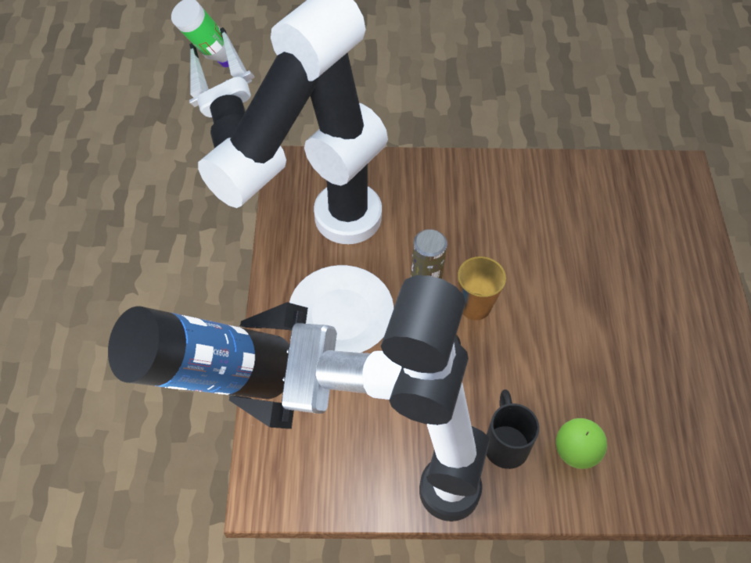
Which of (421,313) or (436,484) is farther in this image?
(436,484)

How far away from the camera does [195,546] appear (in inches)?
71.48

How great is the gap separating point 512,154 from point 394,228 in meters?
0.289

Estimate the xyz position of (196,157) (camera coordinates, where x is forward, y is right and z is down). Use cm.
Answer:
(242.8, -53.2, -36.9)

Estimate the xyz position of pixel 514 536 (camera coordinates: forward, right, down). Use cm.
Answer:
(118.1, 20.1, 37.0)

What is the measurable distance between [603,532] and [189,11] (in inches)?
39.92

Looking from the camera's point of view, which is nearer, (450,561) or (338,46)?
(338,46)

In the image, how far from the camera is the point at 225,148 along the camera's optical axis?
122.0cm

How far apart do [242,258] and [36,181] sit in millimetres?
676

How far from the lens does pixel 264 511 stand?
1.185m

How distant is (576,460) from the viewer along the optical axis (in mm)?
1183

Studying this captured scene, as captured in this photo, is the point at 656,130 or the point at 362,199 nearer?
the point at 362,199

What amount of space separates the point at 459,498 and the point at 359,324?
34.1cm

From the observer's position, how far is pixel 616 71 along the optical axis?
2.648 m

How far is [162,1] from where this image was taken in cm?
280.6

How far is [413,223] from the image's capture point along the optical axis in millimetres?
1470

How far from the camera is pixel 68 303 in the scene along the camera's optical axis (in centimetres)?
215.0
